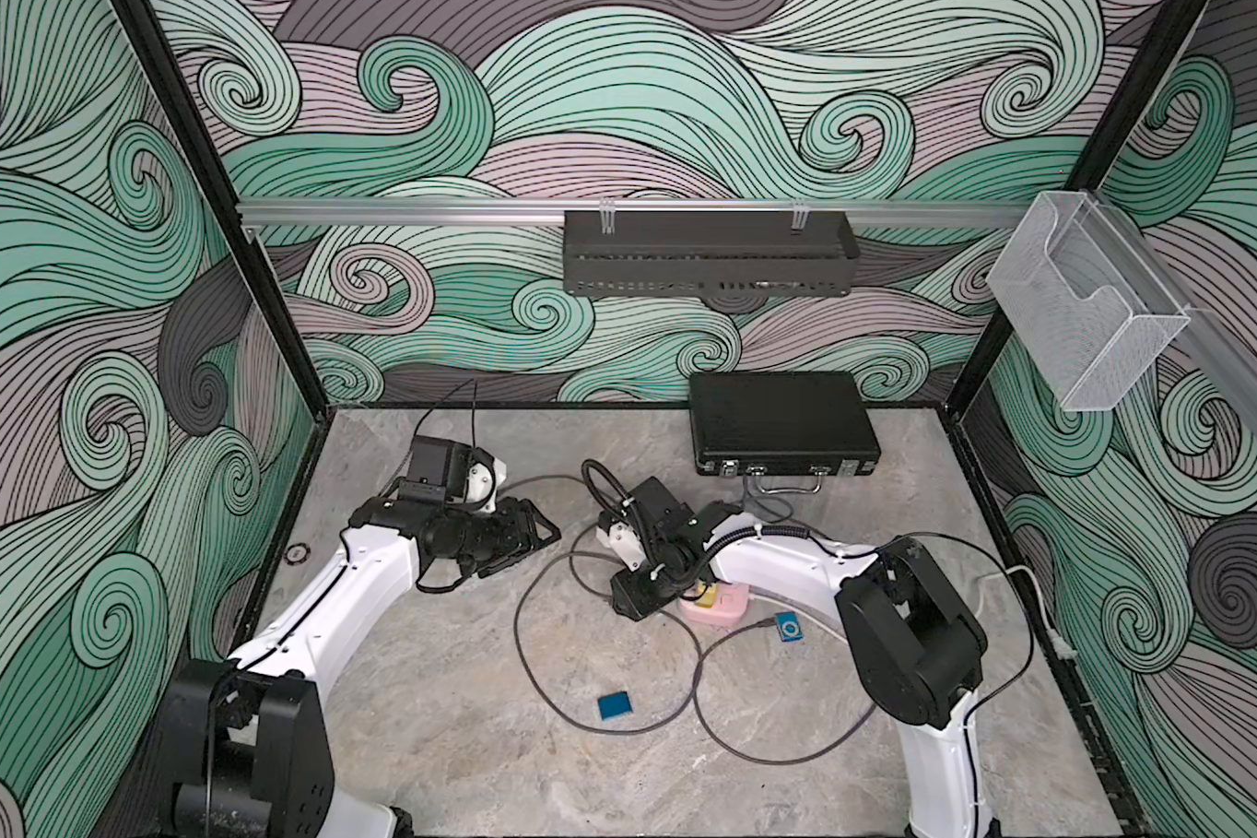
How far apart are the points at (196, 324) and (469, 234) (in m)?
0.40
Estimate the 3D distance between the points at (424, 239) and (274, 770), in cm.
80.8
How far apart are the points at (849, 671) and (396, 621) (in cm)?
63.7
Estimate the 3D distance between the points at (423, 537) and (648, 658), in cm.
43.3
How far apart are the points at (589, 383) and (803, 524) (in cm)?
45.6
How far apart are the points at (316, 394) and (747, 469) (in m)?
0.79
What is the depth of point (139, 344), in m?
0.81
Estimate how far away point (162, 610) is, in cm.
85.1
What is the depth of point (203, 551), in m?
0.93
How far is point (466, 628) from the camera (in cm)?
95.7
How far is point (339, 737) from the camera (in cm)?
85.5
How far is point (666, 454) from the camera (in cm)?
117.0
